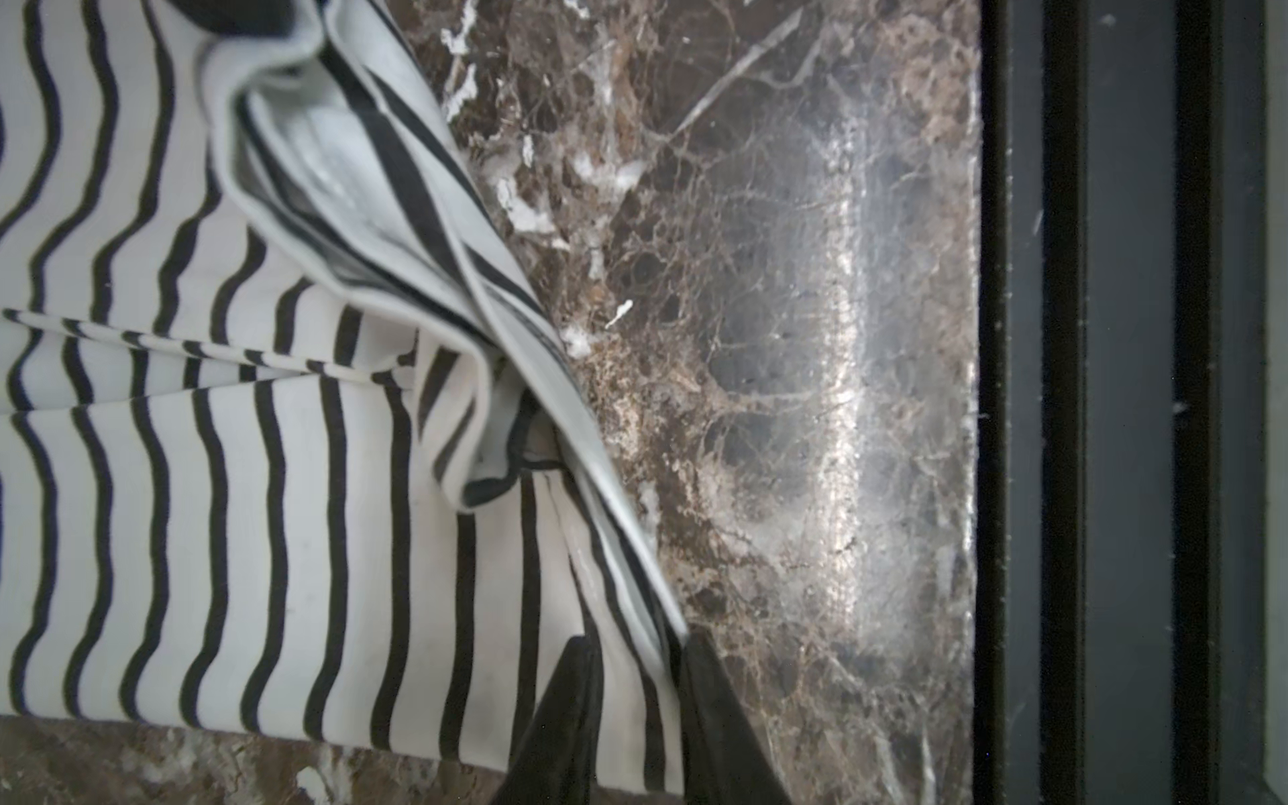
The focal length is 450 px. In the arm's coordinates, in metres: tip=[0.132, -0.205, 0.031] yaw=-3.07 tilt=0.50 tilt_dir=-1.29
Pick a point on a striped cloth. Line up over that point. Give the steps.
Striped cloth: pixel (319, 529)
Going straight down, the gripper lands at: (644, 628)
Error right in the picture: about -0.088 m
Error up in the picture: about 0.019 m
Picture right, in the arm's axes = (cos(yaw), sin(yaw)) = (cos(-3.07), sin(-3.07)) = (-0.997, -0.072)
Picture up, in the arm's axes = (-sin(yaw), cos(yaw)) = (0.072, -0.997)
Move = error right * picture right + error up * picture up = -0.088 * (-0.997, -0.072) + 0.019 * (0.072, -0.997) = (0.089, -0.013) m
Goal = tip + move = (0.132, -0.205) + (0.089, -0.013) = (0.221, -0.218) m
Distance to move = sqrt(0.089^2 + (-0.013)^2) = 0.090 m
Lined up before moving (within 0.02 m)? 0.090 >= 0.02, so no
